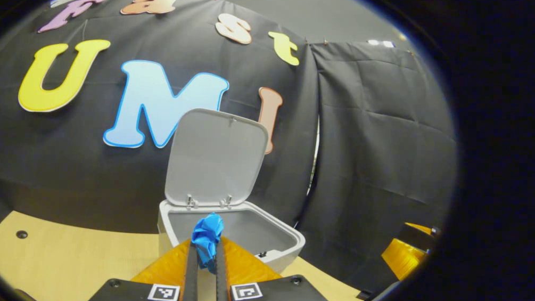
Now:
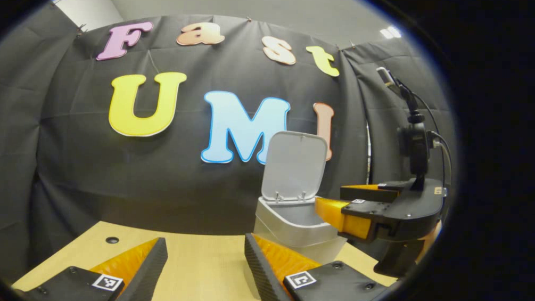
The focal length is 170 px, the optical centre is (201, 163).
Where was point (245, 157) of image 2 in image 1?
[160, 142]
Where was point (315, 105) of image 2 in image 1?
[262, 90]
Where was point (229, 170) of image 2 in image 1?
[140, 158]
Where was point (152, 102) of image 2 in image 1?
[63, 72]
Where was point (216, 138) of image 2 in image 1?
[125, 115]
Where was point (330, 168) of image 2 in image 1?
[269, 167]
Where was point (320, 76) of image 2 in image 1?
[275, 61]
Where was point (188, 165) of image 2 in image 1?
[90, 148]
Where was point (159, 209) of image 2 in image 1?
[61, 201]
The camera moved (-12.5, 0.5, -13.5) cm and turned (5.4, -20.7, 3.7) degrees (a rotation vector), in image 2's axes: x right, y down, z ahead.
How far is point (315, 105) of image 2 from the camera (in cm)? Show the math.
Match in image 1: (262, 90)
Lens distortion: too large to triangulate
Depth ~ 73.8 cm
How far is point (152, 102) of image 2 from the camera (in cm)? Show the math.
Match in image 1: (63, 72)
Lens distortion: too large to triangulate
Depth ~ 71.1 cm
